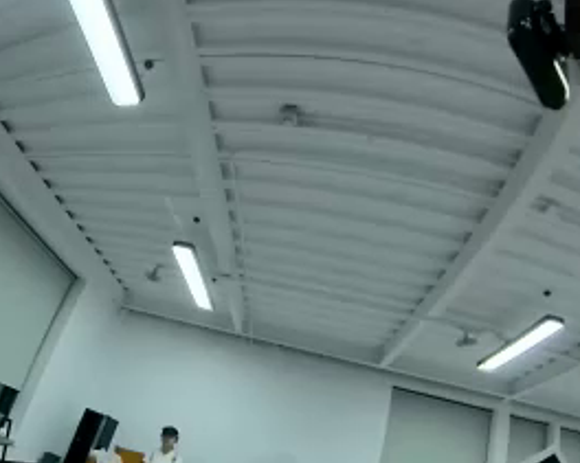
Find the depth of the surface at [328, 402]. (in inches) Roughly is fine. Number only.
161
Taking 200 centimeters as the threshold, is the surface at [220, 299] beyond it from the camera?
Yes.
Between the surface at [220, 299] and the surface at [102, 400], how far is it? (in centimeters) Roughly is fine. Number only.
232
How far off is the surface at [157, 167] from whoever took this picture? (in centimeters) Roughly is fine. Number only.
266
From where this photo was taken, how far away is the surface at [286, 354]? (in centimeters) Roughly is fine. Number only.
449
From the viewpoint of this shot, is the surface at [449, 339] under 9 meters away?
Yes.
